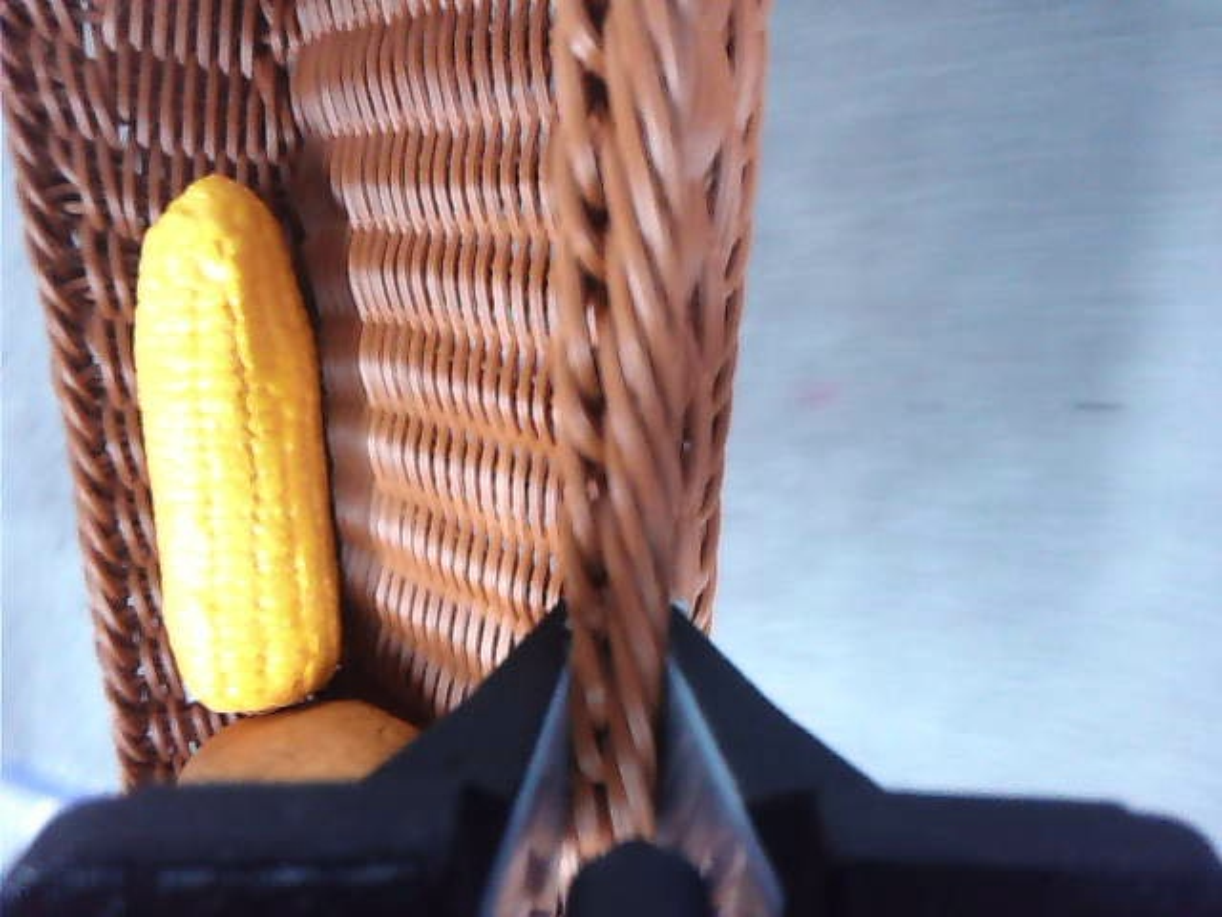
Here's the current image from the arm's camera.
<question>What is the distance between the camera and the brown oval potato?</question>
<answer>About 21.5 centimeters.</answer>
<question>How long would the long bright-yellow corn cob be if I held it up to a ruler?</question>
<answer>I make the long bright-yellow corn cob about 13.4 centimeters.</answer>
<question>Estimate depth: the long bright-yellow corn cob.</question>
<answer>The long bright-yellow corn cob sits about 21.1 centimeters away.</answer>
